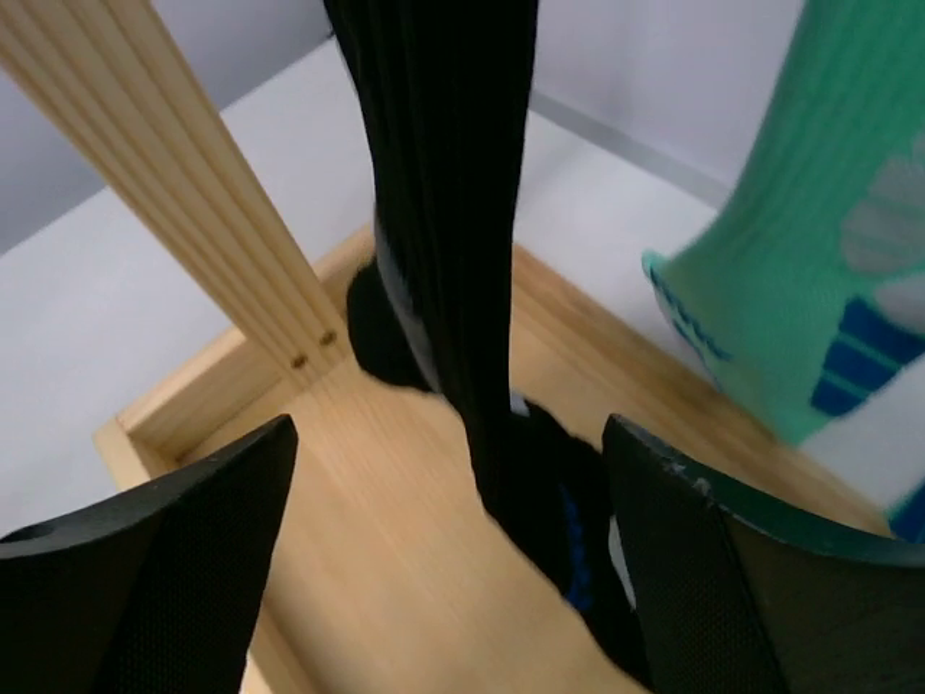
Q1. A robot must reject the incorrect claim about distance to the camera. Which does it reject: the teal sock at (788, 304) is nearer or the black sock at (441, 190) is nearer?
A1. The teal sock is nearer.

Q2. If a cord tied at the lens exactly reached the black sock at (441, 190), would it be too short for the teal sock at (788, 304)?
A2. Yes.

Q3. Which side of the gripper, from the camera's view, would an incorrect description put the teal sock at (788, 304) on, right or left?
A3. Left.

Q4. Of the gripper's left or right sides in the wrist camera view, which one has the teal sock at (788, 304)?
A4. Right.

